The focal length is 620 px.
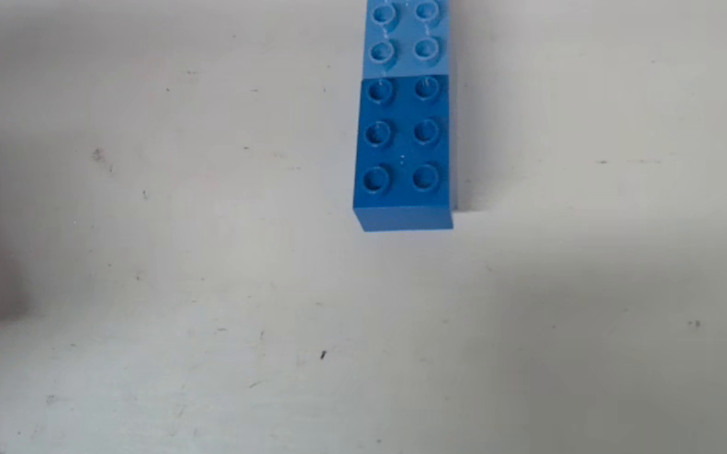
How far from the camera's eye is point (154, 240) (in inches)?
9.37

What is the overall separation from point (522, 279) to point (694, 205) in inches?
2.41

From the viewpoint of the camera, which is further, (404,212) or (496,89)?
(496,89)

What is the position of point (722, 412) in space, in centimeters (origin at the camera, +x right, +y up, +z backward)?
(10.9, -5.2, -18.2)

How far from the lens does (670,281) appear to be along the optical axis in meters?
0.19

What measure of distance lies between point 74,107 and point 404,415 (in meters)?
0.18

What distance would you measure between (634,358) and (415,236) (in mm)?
80

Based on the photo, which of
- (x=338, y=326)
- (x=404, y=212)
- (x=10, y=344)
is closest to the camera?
(x=404, y=212)

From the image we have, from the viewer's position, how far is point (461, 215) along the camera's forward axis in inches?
8.41

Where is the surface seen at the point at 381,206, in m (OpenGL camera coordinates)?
(0.006, 0.006, -0.191)

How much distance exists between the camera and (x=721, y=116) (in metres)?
0.20

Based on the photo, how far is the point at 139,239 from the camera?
23.9 centimetres

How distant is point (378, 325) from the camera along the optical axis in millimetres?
212

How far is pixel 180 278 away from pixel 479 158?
0.12 metres

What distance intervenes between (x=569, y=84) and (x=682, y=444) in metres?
0.12

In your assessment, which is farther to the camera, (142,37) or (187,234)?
(142,37)

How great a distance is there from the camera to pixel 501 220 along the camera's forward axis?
210mm

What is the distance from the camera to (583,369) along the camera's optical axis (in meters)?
0.19

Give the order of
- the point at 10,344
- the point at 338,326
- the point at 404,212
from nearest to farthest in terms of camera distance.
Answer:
1. the point at 404,212
2. the point at 338,326
3. the point at 10,344

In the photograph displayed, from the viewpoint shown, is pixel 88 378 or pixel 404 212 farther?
pixel 88 378

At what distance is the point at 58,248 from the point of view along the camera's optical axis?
246 mm

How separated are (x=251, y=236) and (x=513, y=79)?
110 mm

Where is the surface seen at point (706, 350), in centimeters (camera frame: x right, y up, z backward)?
(10.7, -3.6, -18.7)
